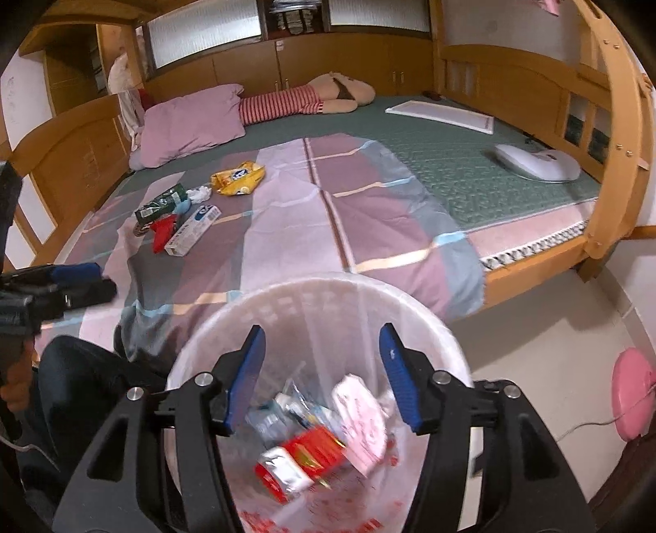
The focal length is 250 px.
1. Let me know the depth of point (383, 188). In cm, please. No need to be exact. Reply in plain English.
Measured from the camera, point (383, 188) is 47 cm away.
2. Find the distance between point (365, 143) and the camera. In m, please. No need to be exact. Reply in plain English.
From the lens, point (365, 143) is about 0.62 m away.
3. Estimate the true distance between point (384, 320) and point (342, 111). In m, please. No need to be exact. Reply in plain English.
From point (384, 320) to point (342, 111) it is 1.08 m.
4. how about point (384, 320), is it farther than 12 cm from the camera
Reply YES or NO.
YES
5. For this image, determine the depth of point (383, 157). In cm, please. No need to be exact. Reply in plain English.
The camera sees point (383, 157) at a depth of 56 cm.
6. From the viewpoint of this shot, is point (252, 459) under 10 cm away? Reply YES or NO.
NO
